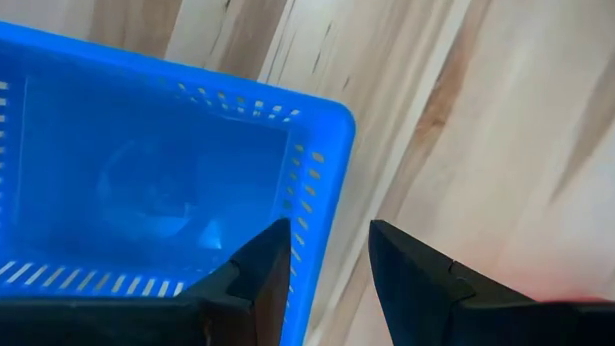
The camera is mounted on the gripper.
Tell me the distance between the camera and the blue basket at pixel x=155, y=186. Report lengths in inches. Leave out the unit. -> 6.6
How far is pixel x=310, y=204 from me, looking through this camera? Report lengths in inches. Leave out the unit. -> 5.8
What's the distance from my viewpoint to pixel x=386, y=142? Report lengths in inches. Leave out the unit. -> 7.1
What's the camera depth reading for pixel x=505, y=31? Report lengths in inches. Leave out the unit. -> 7.0
